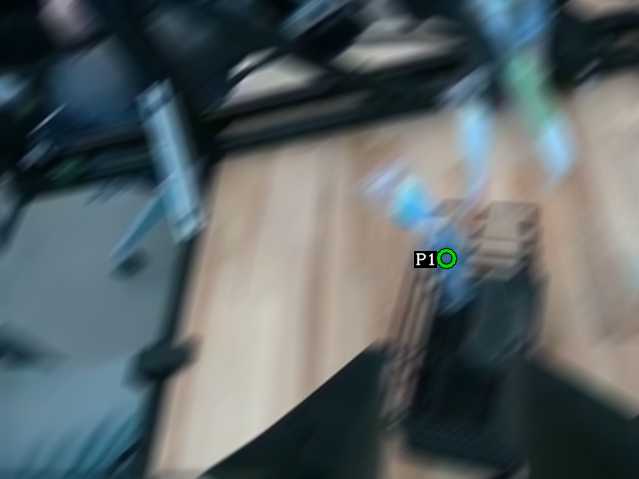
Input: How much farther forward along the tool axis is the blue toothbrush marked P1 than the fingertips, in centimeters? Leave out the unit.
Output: 24.1
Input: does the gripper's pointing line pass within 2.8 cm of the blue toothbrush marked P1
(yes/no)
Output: no
